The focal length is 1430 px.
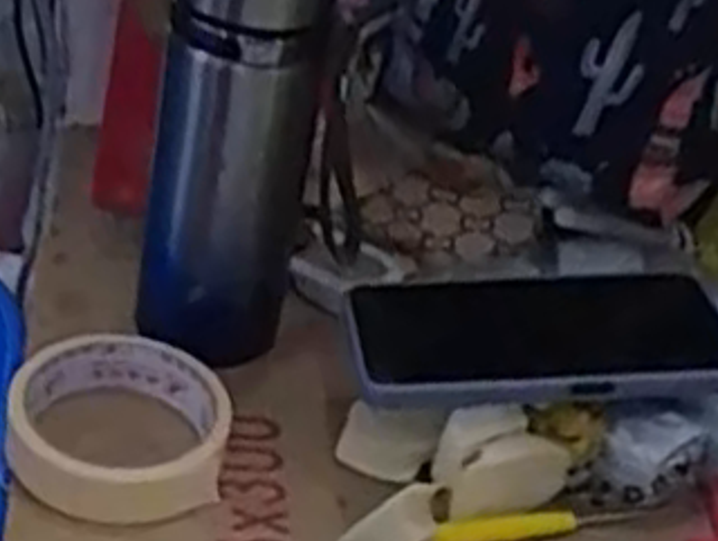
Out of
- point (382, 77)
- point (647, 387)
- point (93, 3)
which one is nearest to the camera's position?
point (647, 387)

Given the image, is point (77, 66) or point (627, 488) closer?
point (627, 488)

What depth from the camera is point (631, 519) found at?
2.017 ft

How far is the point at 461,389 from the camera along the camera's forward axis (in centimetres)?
57.8

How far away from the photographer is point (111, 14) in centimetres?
75.1

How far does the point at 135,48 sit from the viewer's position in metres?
0.729

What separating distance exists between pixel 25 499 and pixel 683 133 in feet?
1.047

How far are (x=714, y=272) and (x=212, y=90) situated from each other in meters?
0.302

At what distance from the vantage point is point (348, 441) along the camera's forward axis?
616mm

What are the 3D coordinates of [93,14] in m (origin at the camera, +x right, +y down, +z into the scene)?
(-0.143, -0.137, 0.768)

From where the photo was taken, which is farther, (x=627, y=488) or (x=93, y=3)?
(x=93, y=3)

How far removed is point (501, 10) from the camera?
1.972 ft

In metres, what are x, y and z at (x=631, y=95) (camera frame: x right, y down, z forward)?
(0.116, -0.074, 0.616)

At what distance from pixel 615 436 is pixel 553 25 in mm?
175

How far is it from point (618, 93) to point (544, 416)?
141mm

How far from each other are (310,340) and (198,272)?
0.070 m

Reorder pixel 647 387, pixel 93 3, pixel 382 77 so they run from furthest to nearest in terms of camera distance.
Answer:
pixel 93 3 → pixel 382 77 → pixel 647 387

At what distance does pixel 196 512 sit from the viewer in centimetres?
58.5

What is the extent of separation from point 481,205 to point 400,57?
85 millimetres

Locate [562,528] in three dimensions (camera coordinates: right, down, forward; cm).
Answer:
(8.7, 11.0, 60.9)

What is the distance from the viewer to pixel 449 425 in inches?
22.89

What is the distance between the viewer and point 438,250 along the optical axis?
71.7 centimetres

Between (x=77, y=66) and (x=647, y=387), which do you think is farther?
(x=77, y=66)
